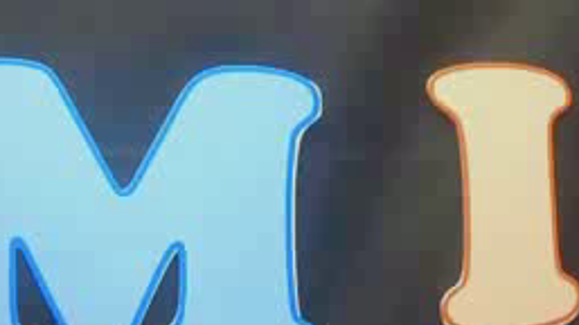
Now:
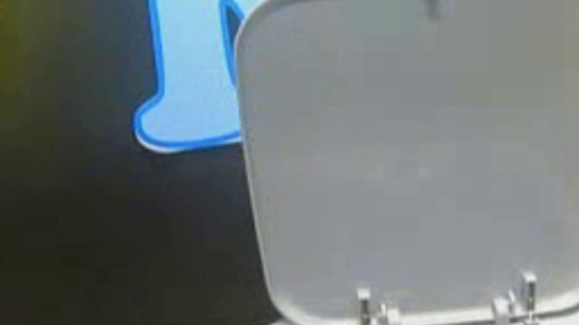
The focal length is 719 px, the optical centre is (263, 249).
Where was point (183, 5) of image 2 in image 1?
out of view
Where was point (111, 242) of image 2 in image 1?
out of view
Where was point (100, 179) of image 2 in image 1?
out of view
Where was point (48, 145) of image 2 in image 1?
out of view
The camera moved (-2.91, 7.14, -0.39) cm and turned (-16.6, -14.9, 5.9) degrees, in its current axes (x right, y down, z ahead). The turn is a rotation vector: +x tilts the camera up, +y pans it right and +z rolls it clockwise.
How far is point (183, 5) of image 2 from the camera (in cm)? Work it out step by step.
Same point in image 1: out of view, so can't triangulate
Estimated depth ≈ 54.7 cm
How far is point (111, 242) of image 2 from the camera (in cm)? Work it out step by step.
Same point in image 1: out of view, so can't triangulate
Estimated depth ≈ 60.5 cm
